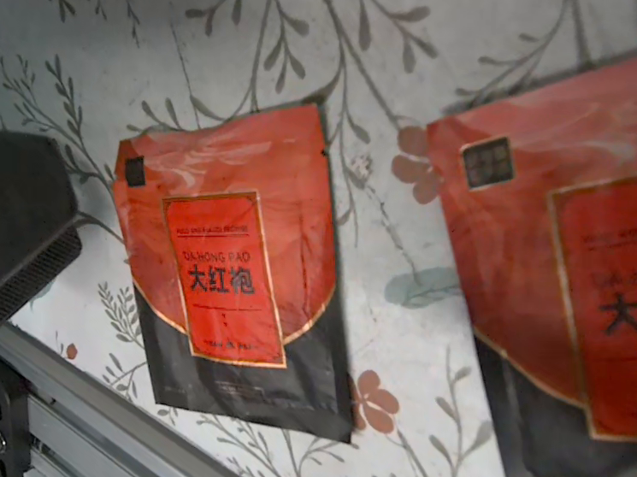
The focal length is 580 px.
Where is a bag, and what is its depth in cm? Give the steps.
Location: (227, 193)
Endpoints: (215, 129), (249, 419)
Apparent size = sqrt((249 - 215)**2 + (419 - 129)**2) = 292 px
Physical size ~ 8.6 cm
Distance from the camera = focal length * physical size / apparent size = 580 * 8.6 / 292 = 17.1 cm
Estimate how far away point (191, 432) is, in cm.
21.2
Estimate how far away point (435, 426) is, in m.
0.152
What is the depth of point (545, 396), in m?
0.128
